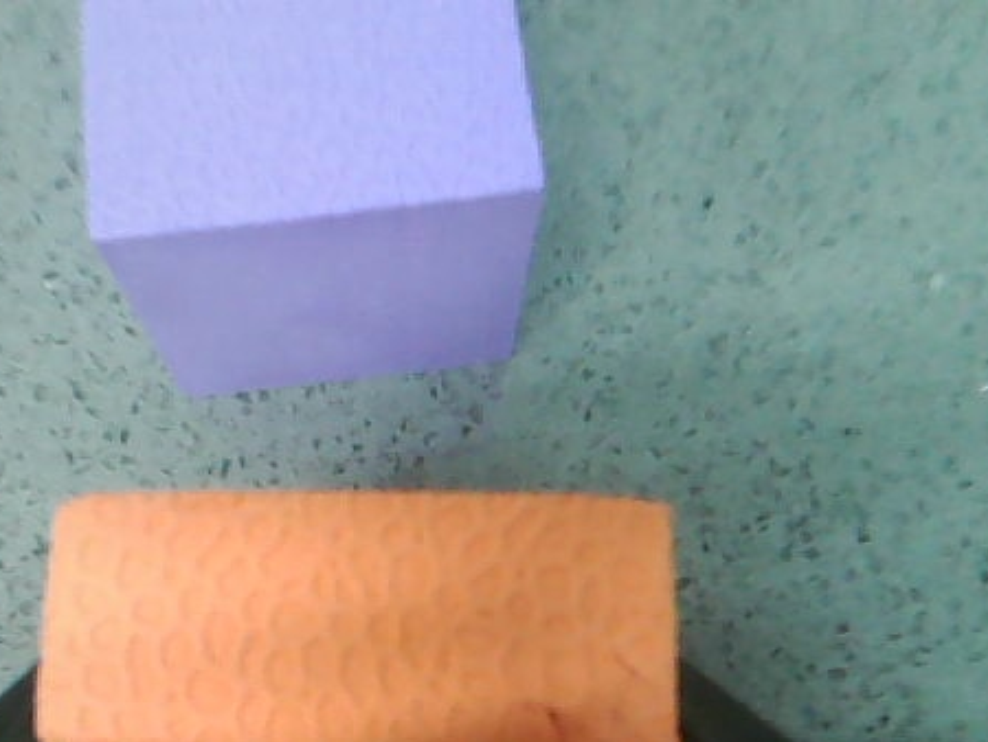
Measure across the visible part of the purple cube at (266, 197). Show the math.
Real size ≈ 5.8 cm
Endpoints: (88, 197), (541, 197)
Apparent size = 541 − 88 = 453 px
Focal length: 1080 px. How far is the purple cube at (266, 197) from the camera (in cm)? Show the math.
Depth = focal length × real size / apparent size = 1080 × 5.8 / 453 = 13.8 cm
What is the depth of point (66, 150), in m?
0.21
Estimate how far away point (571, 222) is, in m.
0.20
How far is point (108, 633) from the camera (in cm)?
9.7
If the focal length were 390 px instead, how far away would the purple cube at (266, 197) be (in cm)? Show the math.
Depth = focal length × real size / apparent size = 390 × 5.8 / 453 = 5.0 cm
